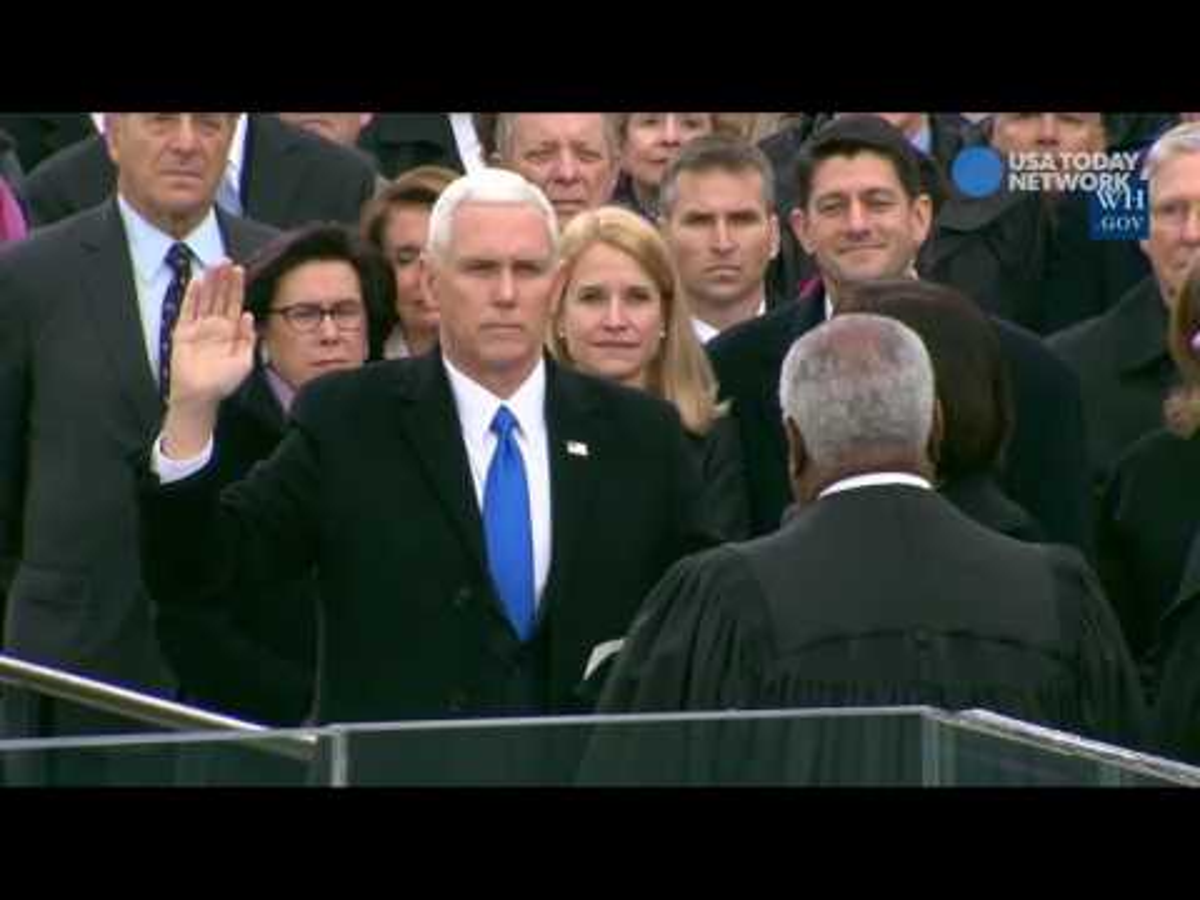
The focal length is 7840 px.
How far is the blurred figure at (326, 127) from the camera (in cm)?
2529.7
